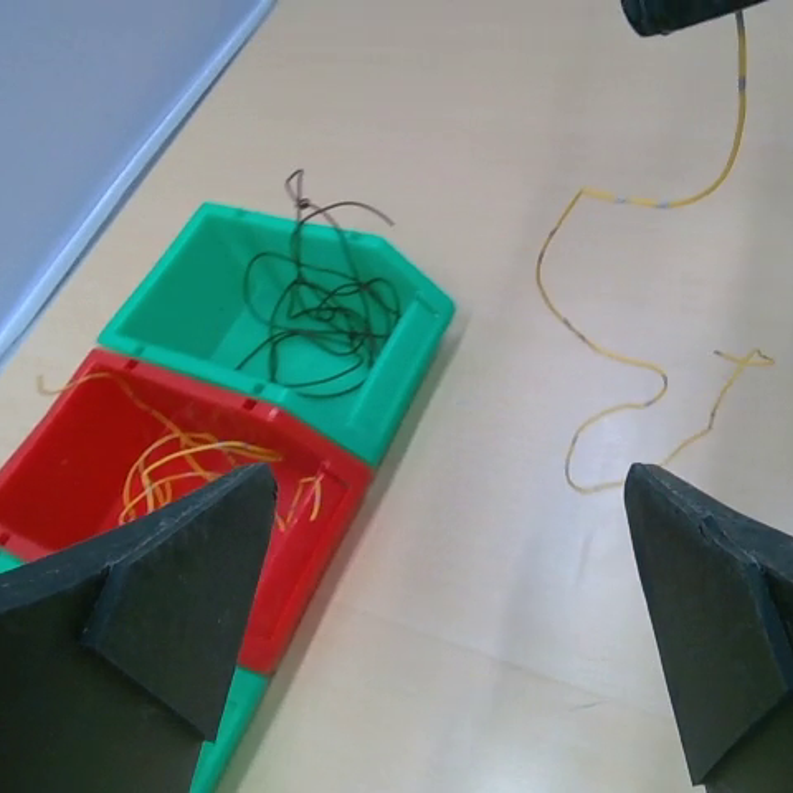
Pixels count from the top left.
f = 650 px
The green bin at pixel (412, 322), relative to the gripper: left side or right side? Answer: left
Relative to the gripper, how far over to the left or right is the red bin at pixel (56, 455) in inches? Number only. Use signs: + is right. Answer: -9.3
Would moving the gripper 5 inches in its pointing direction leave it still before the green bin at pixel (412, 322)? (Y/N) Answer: Y.
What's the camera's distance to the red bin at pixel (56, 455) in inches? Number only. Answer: 14.7
